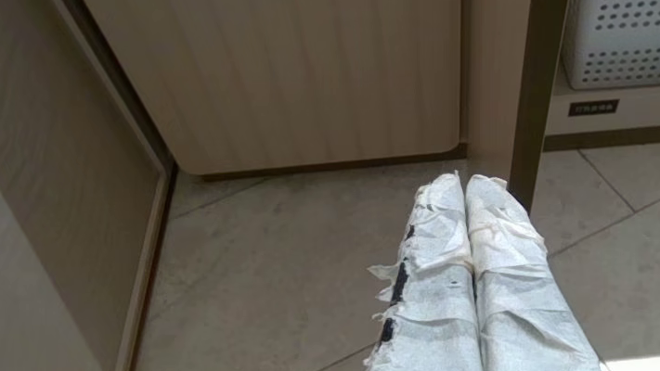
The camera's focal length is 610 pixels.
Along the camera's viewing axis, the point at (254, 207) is 947 mm out.
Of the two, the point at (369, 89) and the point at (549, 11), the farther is the point at (369, 89).
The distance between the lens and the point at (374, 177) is 942 mm.
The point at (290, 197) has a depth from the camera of 946 mm.
